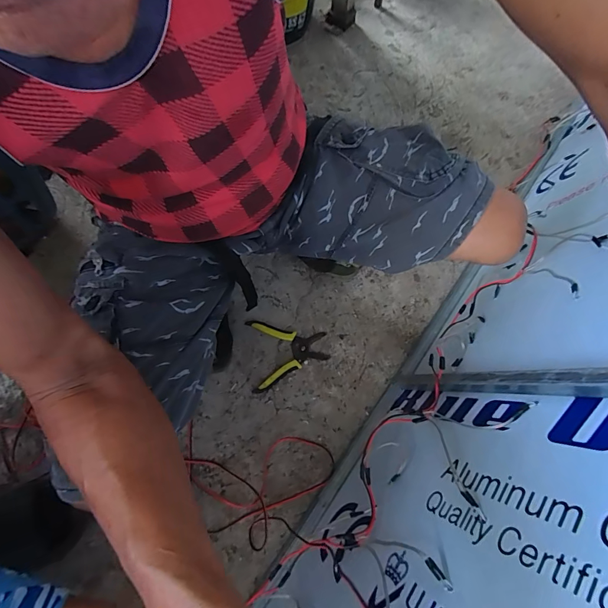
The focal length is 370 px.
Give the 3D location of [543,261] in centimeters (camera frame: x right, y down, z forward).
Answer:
(37.0, -6.6, 56.7)

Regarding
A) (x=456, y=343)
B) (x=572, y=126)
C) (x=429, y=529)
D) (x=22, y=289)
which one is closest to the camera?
(x=22, y=289)

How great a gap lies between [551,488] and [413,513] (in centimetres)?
16.6

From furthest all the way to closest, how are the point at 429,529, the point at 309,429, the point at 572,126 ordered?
the point at 572,126
the point at 309,429
the point at 429,529

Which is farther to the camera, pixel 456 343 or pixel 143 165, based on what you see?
pixel 456 343

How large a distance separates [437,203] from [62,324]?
1.421 ft

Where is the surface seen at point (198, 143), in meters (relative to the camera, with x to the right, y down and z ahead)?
(-0.088, -0.134, 0.305)

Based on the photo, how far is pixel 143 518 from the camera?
22.4cm

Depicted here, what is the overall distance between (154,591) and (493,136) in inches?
44.24

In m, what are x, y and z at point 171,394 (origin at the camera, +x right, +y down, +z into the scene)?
(-0.145, 0.099, 0.402)

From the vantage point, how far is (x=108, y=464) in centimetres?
25.5

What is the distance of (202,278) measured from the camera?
1.662 feet

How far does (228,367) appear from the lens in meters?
0.702

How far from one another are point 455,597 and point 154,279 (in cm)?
44.6

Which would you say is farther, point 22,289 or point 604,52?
point 22,289

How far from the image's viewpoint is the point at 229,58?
0.245 metres

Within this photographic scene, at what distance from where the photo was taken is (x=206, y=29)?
8.63 inches

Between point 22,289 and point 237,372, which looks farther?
point 237,372

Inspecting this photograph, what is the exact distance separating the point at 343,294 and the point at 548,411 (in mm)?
437

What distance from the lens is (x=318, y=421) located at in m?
0.669

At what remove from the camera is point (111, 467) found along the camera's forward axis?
0.830ft

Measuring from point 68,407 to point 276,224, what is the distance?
0.339 metres

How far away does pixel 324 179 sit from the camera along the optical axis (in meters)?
0.516
